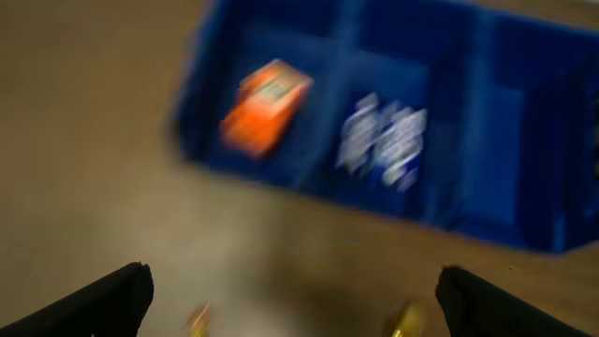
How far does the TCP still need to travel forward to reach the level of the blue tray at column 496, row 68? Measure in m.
0.218 m.
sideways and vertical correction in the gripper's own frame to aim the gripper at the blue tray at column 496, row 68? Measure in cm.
Right by 17.6 cm, up by 2.5 cm.
